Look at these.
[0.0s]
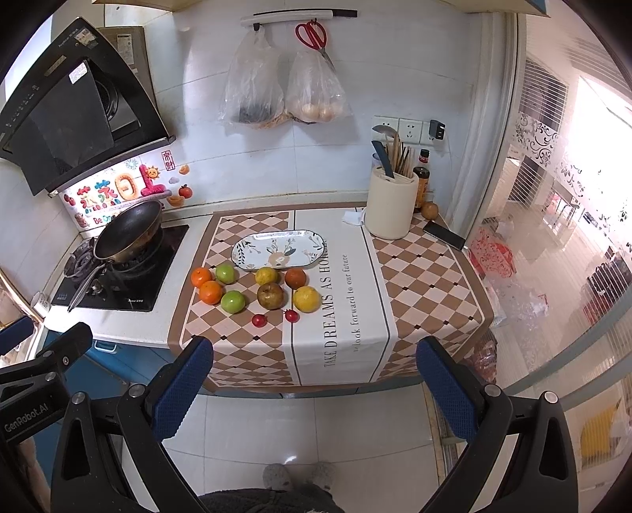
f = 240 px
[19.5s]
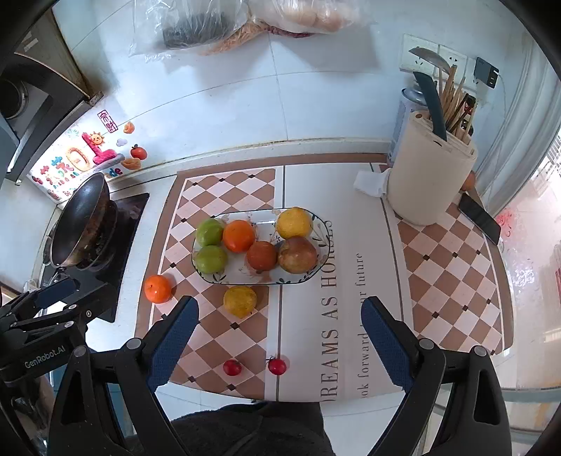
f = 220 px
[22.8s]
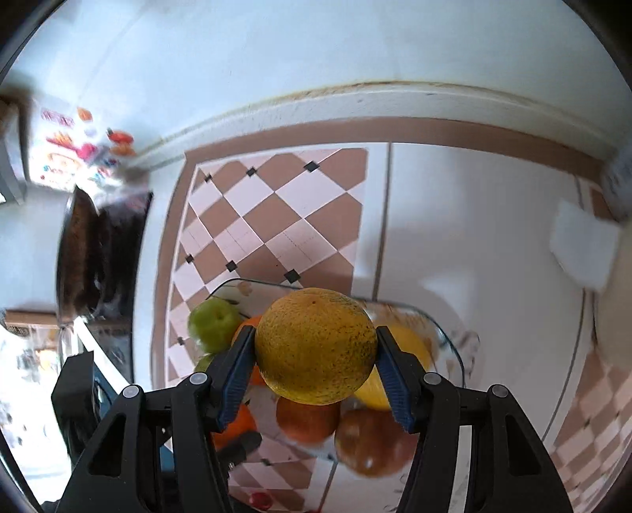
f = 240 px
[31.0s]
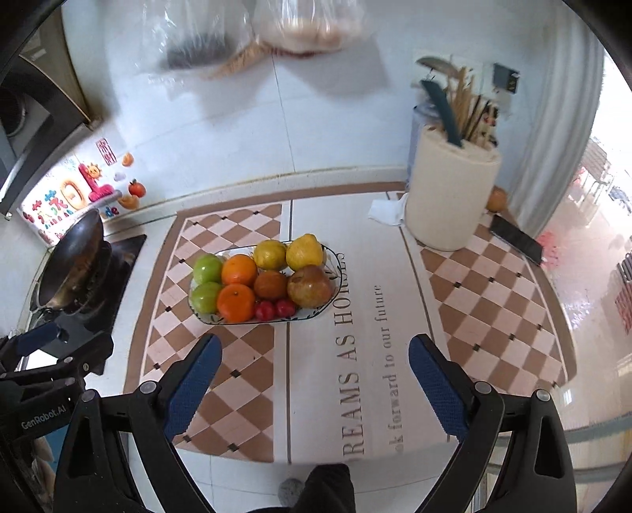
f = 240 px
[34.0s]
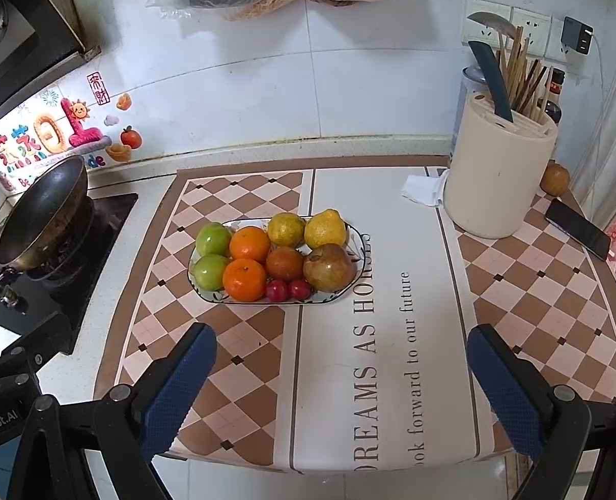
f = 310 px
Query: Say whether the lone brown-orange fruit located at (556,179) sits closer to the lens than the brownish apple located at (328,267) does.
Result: No
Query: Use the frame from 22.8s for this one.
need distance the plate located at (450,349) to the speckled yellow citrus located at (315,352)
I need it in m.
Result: 0.129
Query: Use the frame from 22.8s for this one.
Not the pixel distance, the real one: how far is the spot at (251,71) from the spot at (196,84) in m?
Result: 0.072
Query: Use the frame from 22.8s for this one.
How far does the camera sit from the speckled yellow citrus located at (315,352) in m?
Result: 0.084
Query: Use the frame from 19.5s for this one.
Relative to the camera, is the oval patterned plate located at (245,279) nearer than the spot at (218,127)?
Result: Yes
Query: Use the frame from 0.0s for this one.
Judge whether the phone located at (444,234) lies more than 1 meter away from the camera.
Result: No
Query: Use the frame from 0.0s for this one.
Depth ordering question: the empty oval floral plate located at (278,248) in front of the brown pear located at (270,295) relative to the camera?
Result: No
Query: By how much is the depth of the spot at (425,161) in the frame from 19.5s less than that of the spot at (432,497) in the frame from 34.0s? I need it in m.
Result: 0.492
